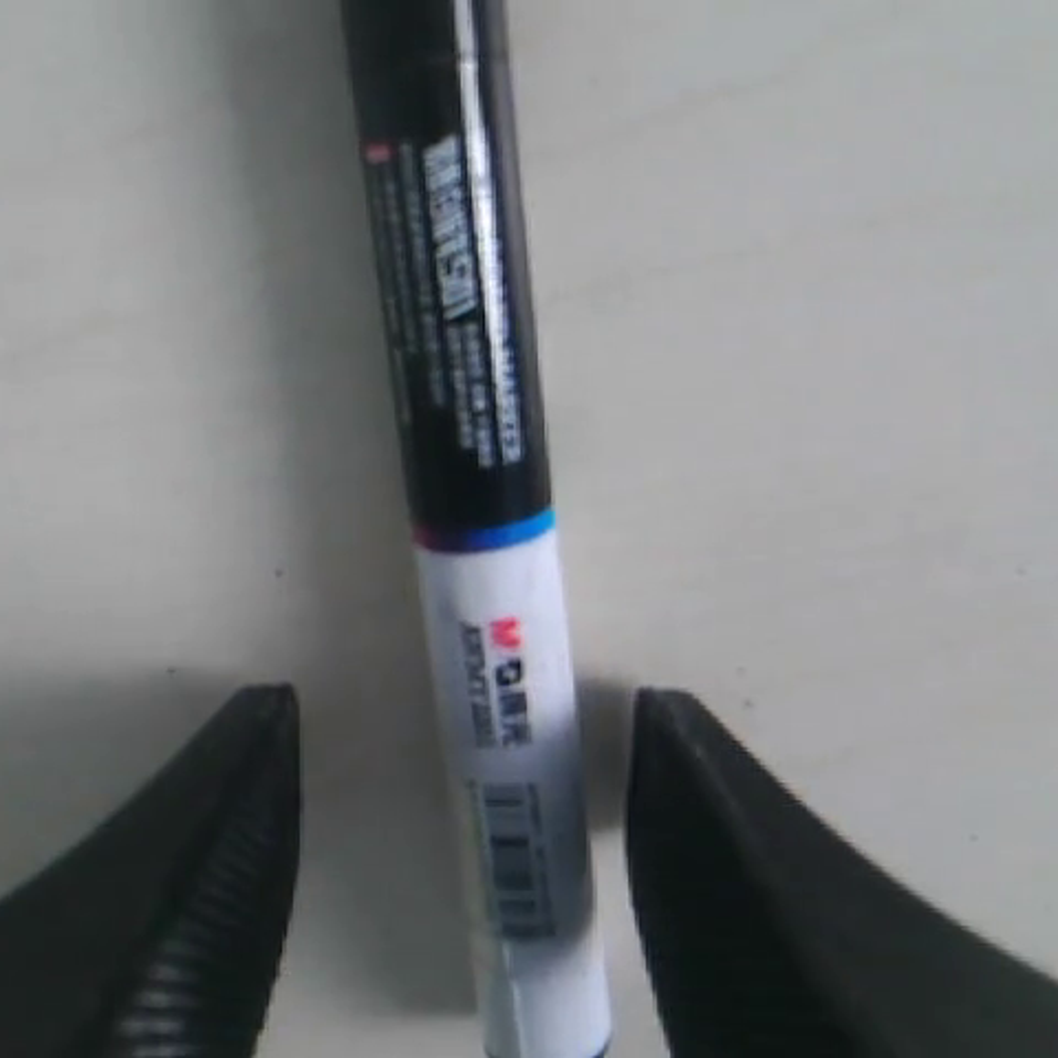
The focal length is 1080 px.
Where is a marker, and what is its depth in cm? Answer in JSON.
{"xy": [481, 483], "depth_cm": 9.9}
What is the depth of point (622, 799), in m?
0.127
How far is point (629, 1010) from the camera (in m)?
0.137
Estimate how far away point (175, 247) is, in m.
0.111
